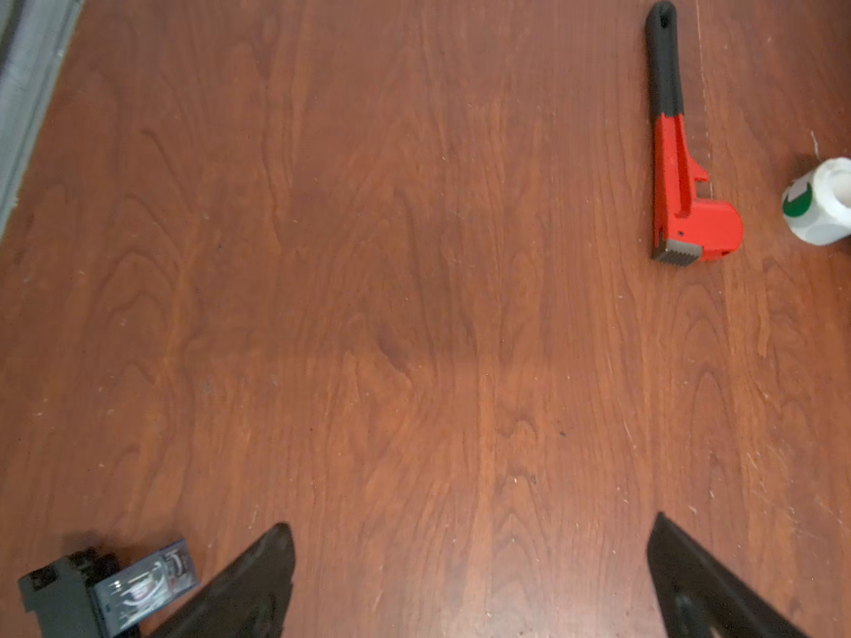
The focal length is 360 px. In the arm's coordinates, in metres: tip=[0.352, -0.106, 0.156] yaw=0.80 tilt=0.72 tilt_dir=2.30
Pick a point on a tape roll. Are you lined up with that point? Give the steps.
Tape roll: at (832, 203)
Where the gripper would land if it went straight down: (454, 474)
Error right in the image ~ 0.275 m
Error up in the image ~ 0.178 m
Image right, in the arm's axes = (cos(yaw), sin(yaw)) = (cos(0.80), sin(0.80)) = (0.697, 0.717)
Image up, in the arm's axes = (-sin(yaw), cos(yaw)) = (-0.717, 0.697)
Move = error right * image right + error up * image up = 0.275 * (0.697, 0.717) + 0.178 * (-0.717, 0.697) = (0.064, 0.321) m
Goal = tip + move = (0.352, -0.106) + (0.064, 0.321) = (0.416, 0.215) m
Distance to move = sqrt(0.064**2 + 0.321**2) = 0.327 m
Lined up (within 0.02 m)? 0.327 >= 0.02, so no
